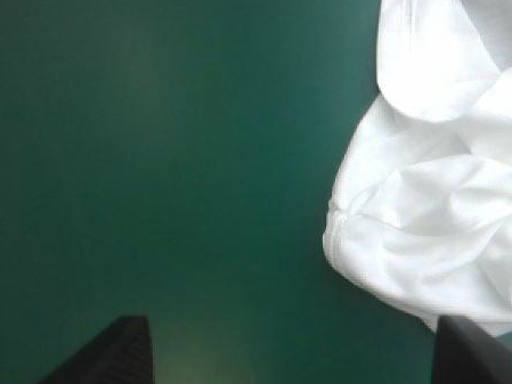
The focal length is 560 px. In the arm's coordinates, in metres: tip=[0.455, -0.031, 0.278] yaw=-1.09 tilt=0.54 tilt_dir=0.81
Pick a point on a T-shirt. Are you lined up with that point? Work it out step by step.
T-shirt: pixel (478, 201)
Going straight down, the gripper lands at: (364, 312)
Error right in the image ≈ 0.063 m
Error up in the image ≈ 0.058 m
Image right, in the arm's axes = (cos(yaw), sin(yaw)) = (cos(-1.09), sin(-1.09)) = (0.462, -0.887)
Image up, in the arm's axes = (-sin(yaw), cos(yaw)) = (0.887, 0.462)
Move = error right · image right + error up · image up = 0.063 · (0.462, -0.887) + 0.058 · (0.887, 0.462) = (0.081, -0.029) m
New position = tip + move = (0.455, -0.031) + (0.081, -0.029) = (0.536, -0.060) m
Length of the move = √(0.081² + (-0.029)²) = 0.086 m
Lined up (within 0.02 m)? 0.086 ≥ 0.02, so no
